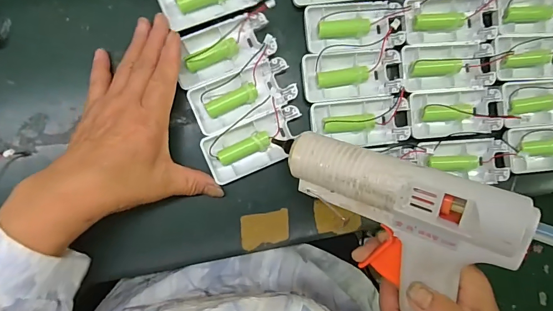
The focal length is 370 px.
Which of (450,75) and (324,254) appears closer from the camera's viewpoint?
(450,75)

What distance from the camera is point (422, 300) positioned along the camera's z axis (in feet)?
0.862

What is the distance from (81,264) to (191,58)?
0.648ft

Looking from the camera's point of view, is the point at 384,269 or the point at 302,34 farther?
the point at 302,34

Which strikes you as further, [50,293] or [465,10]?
[465,10]

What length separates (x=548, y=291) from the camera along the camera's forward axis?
3.789 feet

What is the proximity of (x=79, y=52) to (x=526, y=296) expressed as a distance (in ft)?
4.564

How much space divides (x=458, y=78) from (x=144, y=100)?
0.985 feet

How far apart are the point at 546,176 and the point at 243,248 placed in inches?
12.39

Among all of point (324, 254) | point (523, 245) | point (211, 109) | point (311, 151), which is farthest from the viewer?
point (324, 254)

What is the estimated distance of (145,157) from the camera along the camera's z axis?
29.4cm

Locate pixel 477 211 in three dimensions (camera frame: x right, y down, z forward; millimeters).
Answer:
(126, 35, 230)

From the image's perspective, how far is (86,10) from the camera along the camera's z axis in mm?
343

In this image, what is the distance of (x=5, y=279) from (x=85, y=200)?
7.0 cm

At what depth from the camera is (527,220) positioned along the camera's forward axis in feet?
0.726

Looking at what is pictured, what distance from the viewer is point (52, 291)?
0.289m

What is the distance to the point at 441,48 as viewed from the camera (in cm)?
35.7

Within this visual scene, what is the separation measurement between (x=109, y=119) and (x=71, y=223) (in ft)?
0.273

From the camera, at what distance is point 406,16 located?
355 millimetres

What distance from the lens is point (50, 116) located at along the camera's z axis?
342 millimetres

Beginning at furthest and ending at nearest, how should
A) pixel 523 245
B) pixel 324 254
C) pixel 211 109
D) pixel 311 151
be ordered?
pixel 324 254, pixel 211 109, pixel 311 151, pixel 523 245

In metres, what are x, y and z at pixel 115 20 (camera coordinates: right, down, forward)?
(-0.147, -0.124, 0.345)

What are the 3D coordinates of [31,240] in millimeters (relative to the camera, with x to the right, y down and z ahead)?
(-169, 59, 262)
